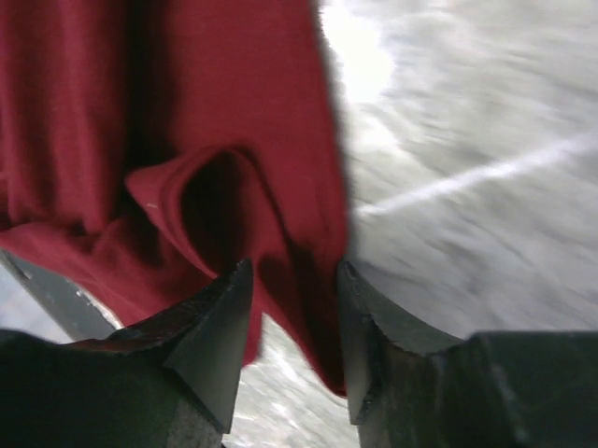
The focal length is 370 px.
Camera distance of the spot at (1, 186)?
20.0 centimeters
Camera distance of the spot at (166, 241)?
16.6 centimeters
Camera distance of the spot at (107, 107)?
14.5 centimeters
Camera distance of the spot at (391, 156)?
11.8 centimeters
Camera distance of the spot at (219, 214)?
15.8 centimeters
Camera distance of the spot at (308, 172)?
13.3 centimeters
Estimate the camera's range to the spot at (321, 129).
12.3 centimeters
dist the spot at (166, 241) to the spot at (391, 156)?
10.7 centimeters
